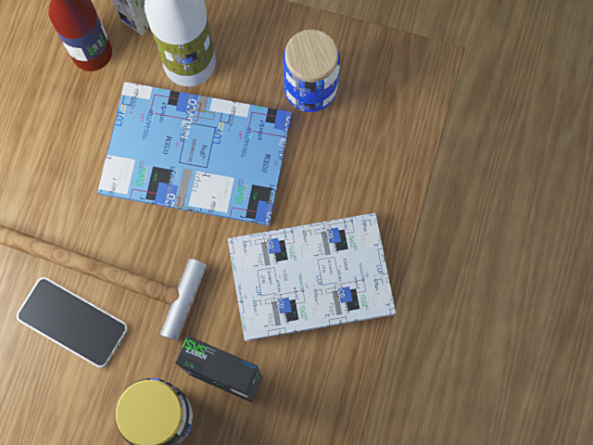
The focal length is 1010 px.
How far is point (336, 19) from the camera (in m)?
1.486
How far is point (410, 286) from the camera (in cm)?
225.2
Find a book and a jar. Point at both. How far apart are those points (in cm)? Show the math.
Book: pixel (195, 154), depth ≈ 142.7 cm
Jar: pixel (154, 413), depth ≈ 124.7 cm
Difference across the image ≈ 33.3 cm
Depth difference = 142.7 - 124.7 = 18.0 cm
Distance = sqrt(difference across the image^2 + depth difference^2) = sqrt(33.3^2 + 18.0^2) = 37.9 cm
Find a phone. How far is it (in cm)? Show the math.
Location: (72, 322)
Edge pixels: (28, 296), (116, 348)
Size in pixels = sqrt((116 - 28)^2 + (348 - 296)^2) = 102 px
Actual size ≈ 14.3 cm
Distance = focal length * actual size / size in pixels = 1010 * 14.3 / 102 = 141.6 cm
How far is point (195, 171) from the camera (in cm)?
142.1
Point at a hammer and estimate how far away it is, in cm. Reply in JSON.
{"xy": [119, 276], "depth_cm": 137.2}
